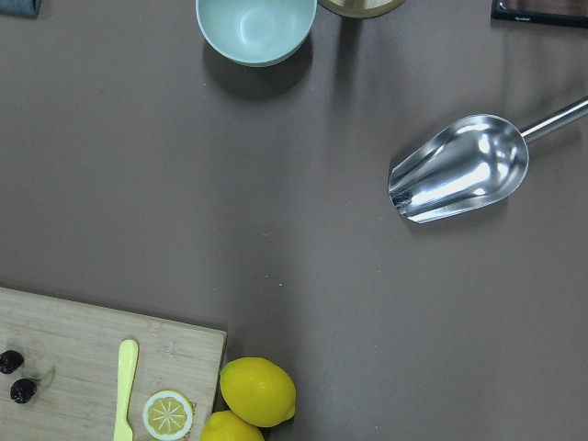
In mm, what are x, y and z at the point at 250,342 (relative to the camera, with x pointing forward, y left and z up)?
(509, 54, -147)

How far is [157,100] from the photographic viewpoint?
1.736ft

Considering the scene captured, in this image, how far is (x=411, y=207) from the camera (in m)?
0.492

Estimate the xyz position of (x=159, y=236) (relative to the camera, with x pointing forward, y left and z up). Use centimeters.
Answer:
(52.2, 16.7, -2.1)

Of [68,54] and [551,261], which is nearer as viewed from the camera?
[551,261]

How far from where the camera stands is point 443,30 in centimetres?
50.7

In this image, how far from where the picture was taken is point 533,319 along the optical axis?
19.17 inches

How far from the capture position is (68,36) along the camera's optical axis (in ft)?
1.773

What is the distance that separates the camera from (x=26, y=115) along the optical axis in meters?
0.540

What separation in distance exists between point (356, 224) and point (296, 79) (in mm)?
191

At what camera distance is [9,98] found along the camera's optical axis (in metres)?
0.543

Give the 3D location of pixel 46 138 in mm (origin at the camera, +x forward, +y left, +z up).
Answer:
(537, 315, 103)

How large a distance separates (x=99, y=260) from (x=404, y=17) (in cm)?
47.6

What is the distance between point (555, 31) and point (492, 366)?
0.398 m

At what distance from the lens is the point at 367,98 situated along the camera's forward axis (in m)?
0.511

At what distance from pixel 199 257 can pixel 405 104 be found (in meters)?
0.309

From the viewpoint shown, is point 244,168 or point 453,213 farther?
point 244,168

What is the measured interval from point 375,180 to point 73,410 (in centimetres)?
45.3

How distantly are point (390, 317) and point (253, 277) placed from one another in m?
0.169

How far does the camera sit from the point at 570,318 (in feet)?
1.587
